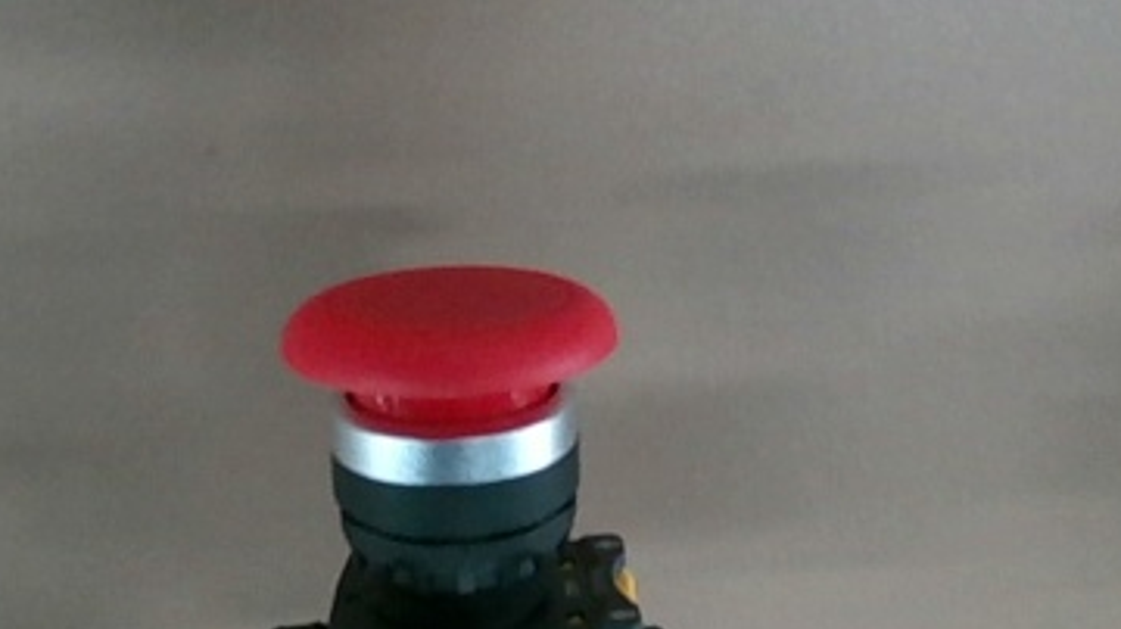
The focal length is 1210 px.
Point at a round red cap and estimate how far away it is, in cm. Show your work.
Location: (449, 334)
Opposite edges: (281, 350), (614, 350)
Apparent size = 614 - 281 = 333 px
Physical size ≈ 3.6 cm
Depth = focal length × physical size / apparent size = 1210 × 3.6 / 333 = 13.1 cm
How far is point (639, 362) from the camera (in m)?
0.208
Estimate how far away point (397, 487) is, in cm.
12.9
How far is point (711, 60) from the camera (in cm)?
19.2
